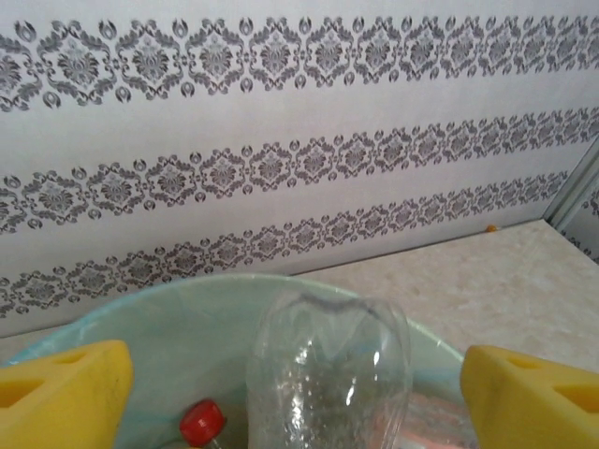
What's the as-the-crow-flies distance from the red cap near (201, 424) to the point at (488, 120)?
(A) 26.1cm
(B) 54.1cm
(B)
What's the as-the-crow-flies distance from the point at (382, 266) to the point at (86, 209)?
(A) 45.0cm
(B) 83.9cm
(A)
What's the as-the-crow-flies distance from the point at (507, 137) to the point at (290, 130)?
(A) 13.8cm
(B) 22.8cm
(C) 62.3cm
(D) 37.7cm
(D)
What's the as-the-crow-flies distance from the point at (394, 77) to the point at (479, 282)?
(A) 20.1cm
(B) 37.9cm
(B)
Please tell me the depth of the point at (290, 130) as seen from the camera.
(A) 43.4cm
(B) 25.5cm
(A)
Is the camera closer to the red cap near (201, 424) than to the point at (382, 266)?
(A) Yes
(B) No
(A)
